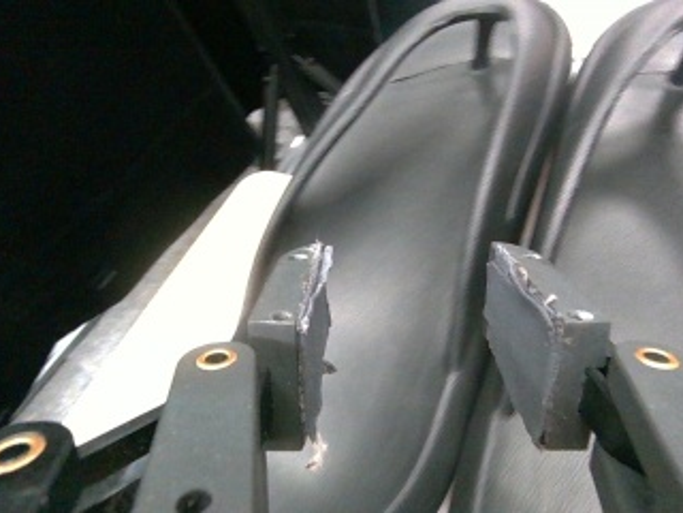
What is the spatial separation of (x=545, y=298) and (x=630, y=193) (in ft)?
0.41

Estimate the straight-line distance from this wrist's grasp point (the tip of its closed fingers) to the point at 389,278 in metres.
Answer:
0.07

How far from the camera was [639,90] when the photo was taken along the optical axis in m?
0.19

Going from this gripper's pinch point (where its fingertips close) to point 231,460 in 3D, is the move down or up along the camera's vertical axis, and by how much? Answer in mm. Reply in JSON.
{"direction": "down", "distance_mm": 17}

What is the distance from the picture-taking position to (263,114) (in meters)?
1.41

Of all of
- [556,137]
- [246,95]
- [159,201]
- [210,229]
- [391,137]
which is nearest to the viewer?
[556,137]

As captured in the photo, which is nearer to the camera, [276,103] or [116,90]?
[116,90]

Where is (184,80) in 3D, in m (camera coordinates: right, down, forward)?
(-0.388, -0.438, 1.177)

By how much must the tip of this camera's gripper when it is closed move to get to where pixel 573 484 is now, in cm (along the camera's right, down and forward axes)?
(5.2, 6.0, 2.0)

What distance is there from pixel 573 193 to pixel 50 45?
43.21 inches

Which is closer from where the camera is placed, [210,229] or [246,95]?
[210,229]

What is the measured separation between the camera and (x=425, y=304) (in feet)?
0.57

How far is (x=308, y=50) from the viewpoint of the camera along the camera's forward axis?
132.8cm

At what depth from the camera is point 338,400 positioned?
172mm

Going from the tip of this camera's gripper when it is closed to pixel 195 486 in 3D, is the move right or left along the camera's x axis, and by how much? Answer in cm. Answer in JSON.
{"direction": "left", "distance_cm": 3.2}

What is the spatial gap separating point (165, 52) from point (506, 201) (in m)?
1.16

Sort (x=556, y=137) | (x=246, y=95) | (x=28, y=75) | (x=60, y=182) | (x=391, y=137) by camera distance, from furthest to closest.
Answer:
(x=246, y=95)
(x=60, y=182)
(x=28, y=75)
(x=391, y=137)
(x=556, y=137)

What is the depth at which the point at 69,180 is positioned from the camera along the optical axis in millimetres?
1063

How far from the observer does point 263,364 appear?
7.5 centimetres

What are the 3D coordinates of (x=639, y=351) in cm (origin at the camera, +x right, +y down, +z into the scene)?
(4.5, 1.4, 6.7)

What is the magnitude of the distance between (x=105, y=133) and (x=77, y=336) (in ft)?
1.99

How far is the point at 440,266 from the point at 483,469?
72 millimetres

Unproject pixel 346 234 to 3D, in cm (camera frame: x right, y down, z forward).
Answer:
(0.3, -1.0, 20.1)

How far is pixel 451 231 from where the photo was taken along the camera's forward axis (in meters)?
0.18

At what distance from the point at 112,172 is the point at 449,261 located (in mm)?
1131

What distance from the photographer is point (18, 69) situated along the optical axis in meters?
0.92

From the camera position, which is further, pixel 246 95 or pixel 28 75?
pixel 246 95
